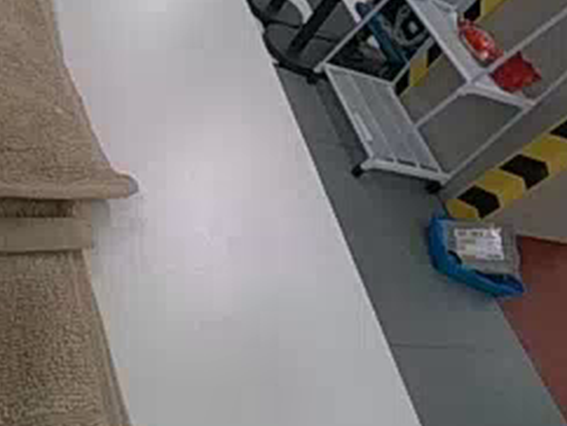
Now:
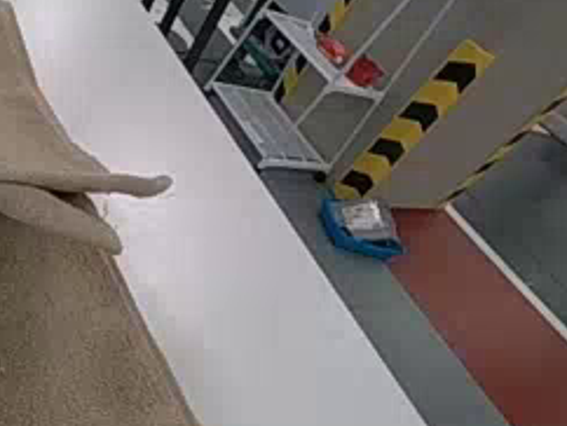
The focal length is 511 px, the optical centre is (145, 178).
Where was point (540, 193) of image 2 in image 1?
out of view
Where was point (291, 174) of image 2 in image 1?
[399, 180]
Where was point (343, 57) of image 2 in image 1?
[490, 53]
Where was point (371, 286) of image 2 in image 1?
[472, 325]
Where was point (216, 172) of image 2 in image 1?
[285, 233]
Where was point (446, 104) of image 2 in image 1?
out of view
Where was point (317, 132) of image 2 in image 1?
[440, 136]
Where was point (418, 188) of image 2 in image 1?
[556, 218]
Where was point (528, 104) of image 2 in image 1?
out of view
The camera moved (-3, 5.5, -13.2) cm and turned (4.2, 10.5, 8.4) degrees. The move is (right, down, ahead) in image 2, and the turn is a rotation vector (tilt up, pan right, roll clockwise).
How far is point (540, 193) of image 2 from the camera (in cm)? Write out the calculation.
Match in image 1: out of view, so can't triangulate
Estimated depth ~ 363.5 cm
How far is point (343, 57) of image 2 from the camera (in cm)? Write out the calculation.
Match in image 1: (490, 53)
Lens distortion: small
Corrected for the turn = (490, 53) rotated by (-4.2, -10.5, -8.4) degrees = (347, 65)
Disparity in y = 65 - 57 = 8 px, too small to triangulate
Estimated depth ~ 202.1 cm
